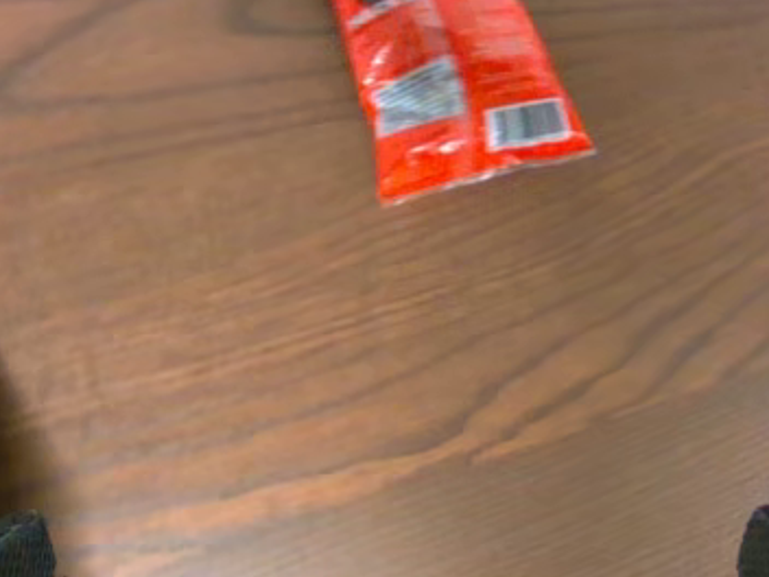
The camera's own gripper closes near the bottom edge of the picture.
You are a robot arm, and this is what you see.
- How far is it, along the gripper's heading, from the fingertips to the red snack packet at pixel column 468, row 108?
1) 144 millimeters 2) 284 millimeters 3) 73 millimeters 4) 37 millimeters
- 2
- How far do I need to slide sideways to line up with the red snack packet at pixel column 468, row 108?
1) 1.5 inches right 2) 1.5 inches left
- 1
